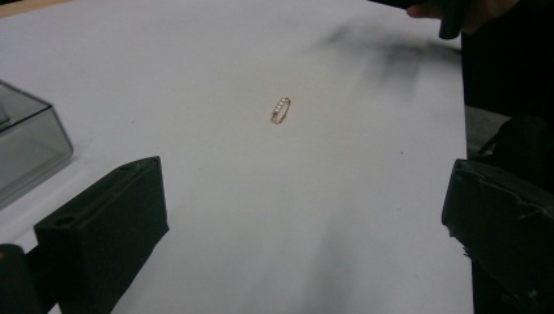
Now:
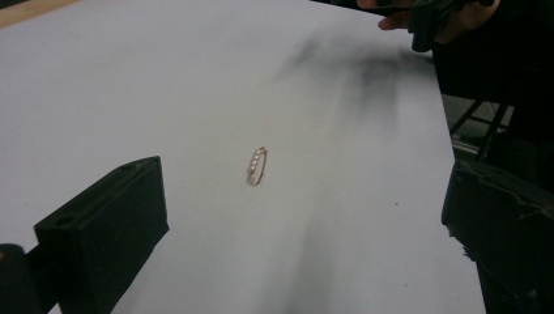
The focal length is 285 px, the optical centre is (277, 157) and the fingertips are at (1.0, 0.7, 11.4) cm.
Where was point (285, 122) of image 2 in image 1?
[309, 83]
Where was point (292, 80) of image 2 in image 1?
[318, 55]
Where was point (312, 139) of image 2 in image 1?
[332, 98]
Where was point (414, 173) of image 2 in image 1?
[424, 134]
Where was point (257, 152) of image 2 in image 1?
[282, 100]
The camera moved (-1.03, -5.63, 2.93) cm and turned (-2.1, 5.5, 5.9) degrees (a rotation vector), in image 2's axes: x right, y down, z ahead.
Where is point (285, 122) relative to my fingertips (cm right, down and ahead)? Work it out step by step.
Same point in image 1: (309, 83)
Lens distortion: small
With the camera's turn undone = (309, 83) rotated by (2.1, -5.5, -5.9) degrees = (273, 71)
Parallax in y = 71 - 122 = -51 px
Pixels from centre = 71 - 157 = -86 px
Depth = (focal length · move down - pixels from centre · move ahead) / parallax = (285 · (-5.63) - (-86) · 2.93) / (-51) = (-1604.55 - (-251.98)) / (-51) = -1352.57 / (-51) = 26.5 cm
Right of the camera = (x - centre x) · depth / focal length = (285 - 277) · 26.5 / 285 = 0.7 cm
Down from the camera = (y - centre y) · depth / focal length = (122 - 157) · 26.5 / 285 = -3.3 cm
From the fingertips = (right, down, depth) - fingertips = (0.7, -3.3, 26.5) - (1.0, 0.7, 11.4) = (-0.3, -4.0, 15.1) cm
Between the fingers? no
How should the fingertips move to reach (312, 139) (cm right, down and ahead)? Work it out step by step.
Same point in image 1: (332, 98)
Lens distortion: small
With the camera's turn undone = (332, 98) rotated by (2.1, -5.5, -5.9) degrees = (298, 84)
Parallax in y = 84 - 139 = -55 px
Pixels from centre = 84 - 157 = -73 px
Depth = (focal length · move down - pixels from centre · move ahead) / parallax = (285 · (-5.63) - (-73) · 2.93) / (-55) = (-1604.55 - (-213.89)) / (-55) = -1390.66 / (-55) = 25.3 cm
Right of the camera = (x - centre x) · depth / focal length = (312 - 277) · 25.3 / 285 = 3.1 cm
Down from the camera = (y - centre y) · depth / focal length = (139 - 157) · 25.3 / 285 = -1.6 cm
From the fingertips = (right, down, depth) - fingertips = (3.1, -1.6, 25.3) - (1.0, 0.7, 11.4) = (2.1, -2.3, 13.9) cm
Between the fingers? no
